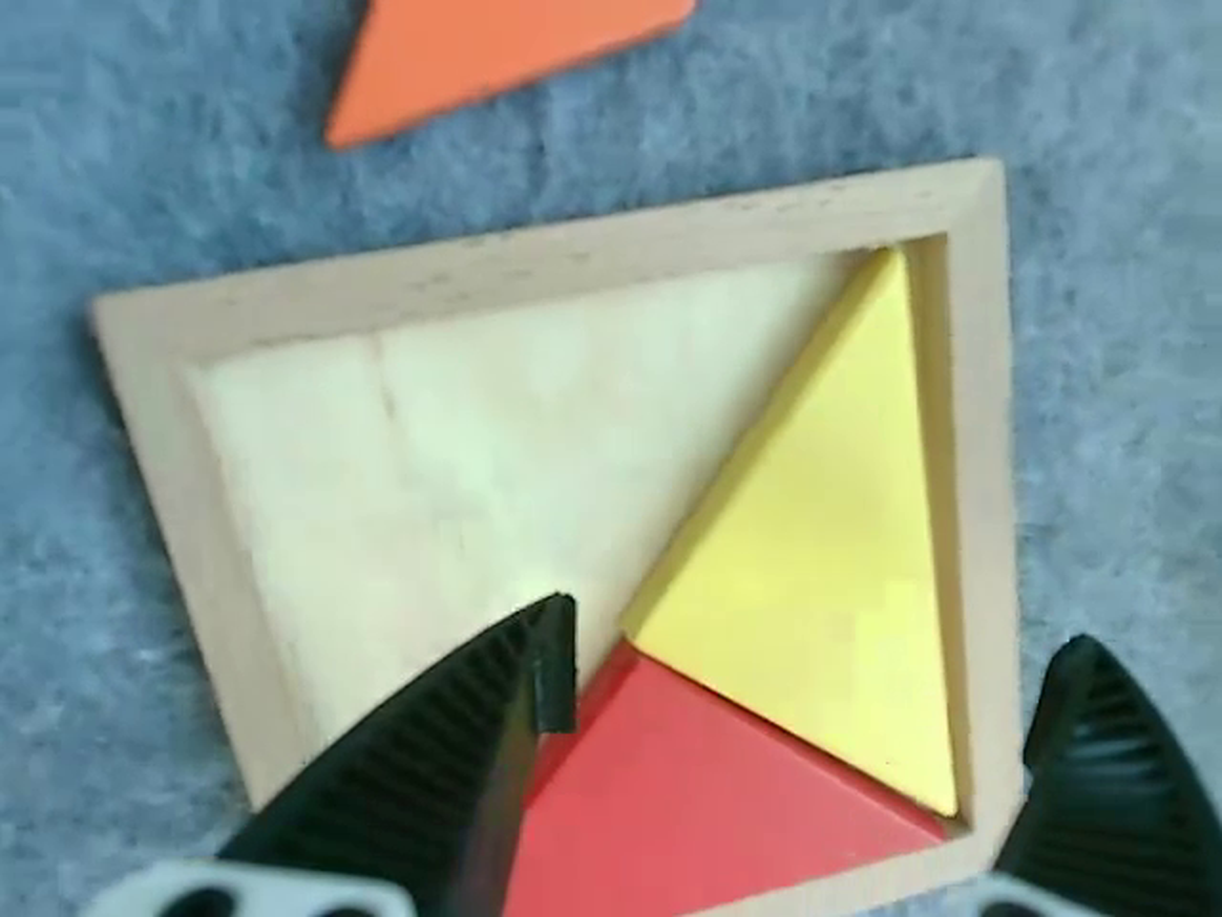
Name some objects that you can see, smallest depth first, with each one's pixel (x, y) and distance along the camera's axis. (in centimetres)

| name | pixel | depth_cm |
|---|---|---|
| orange block | [413, 62] | 10.2 |
| wooden tray | [354, 467] | 11.9 |
| yellow triangle block | [799, 589] | 12.9 |
| red triangle block | [669, 797] | 13.3 |

